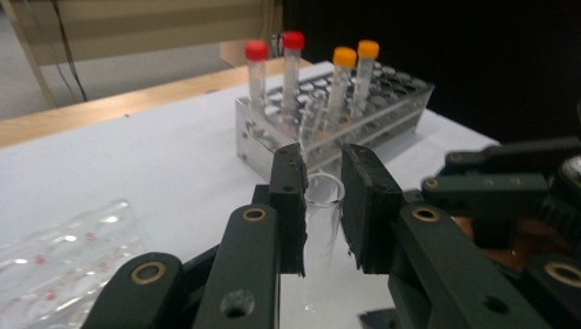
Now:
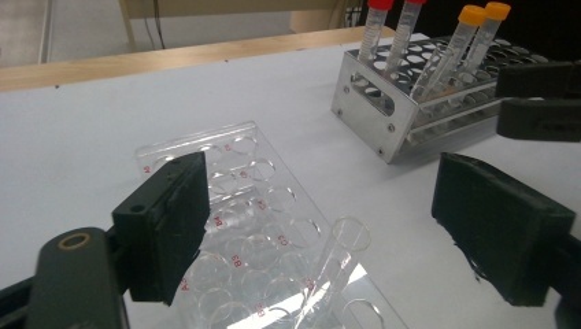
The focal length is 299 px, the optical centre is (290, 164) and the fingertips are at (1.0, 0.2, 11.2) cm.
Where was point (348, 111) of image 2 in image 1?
[251, 156]
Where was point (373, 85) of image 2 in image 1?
[265, 130]
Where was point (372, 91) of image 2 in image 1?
[267, 135]
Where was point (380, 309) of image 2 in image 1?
out of view
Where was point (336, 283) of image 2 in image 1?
out of view
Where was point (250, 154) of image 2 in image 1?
[114, 240]
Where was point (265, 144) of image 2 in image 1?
[134, 223]
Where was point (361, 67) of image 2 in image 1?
[251, 115]
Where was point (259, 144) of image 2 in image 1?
[128, 224]
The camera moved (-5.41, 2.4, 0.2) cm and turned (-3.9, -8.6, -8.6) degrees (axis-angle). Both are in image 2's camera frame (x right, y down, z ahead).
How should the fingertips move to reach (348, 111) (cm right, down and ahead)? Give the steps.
Same point in image 1: (251, 156)
Lens distortion: small
Without the rotation = (251, 156) rotated by (3.9, 8.6, 8.6) degrees = (299, 133)
Parallax in x = 299 − 348 = -49 px
Pixels from centre = 299 − 290 = 9 px
Depth = (focal length × move right − pixels from centre × move ahead) / parallax = (299 × (-5.41) − 9 × 0.2) / (-49) = (-1617.59 − 1.8) / (-49) = -1619.39 / (-49) = 33.0 cm
Right of the camera = (x − centre x) × depth / focal length = (348 − 290) × 33.0 / 299 = 6.4 cm
Down from the camera = (y − centre y) × depth / focal length = (111 − 164) × 33.0 / 299 = -5.8 cm
From the fingertips = (right, down, depth) − fingertips = (6.4, -5.8, 33.0) − (1.0, 0.2, 11.2) = (5.4, -6.0, 21.8) cm
Is that point where the fingertips would close? no
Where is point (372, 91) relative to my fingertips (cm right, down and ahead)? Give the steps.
Same point in image 1: (267, 135)
Lens distortion: small
Without the rotation = (267, 135) rotated by (3.9, 8.6, 8.6) degrees = (318, 115)
Parallax in x = 318 − 372 = -54 px
Pixels from centre = 318 − 290 = 28 px
Depth = (focal length × move right − pixels from centre × move ahead) / parallax = (299 × (-5.41) − 28 × 0.2) / (-54) = (-1617.59 − 5.6) / (-54) = -1623.19 / (-54) = 30.1 cm
Right of the camera = (x − centre x) × depth / focal length = (372 − 290) × 30.1 / 299 = 8.3 cm
Down from the camera = (y − centre y) × depth / focal length = (91 − 164) × 30.1 / 299 = -7.3 cm
From the fingertips = (right, down, depth) − fingertips = (8.3, -7.3, 30.1) − (1.0, 0.2, 11.2) = (7.3, -7.5, 18.9) cm
Is that point where the fingertips would close? no
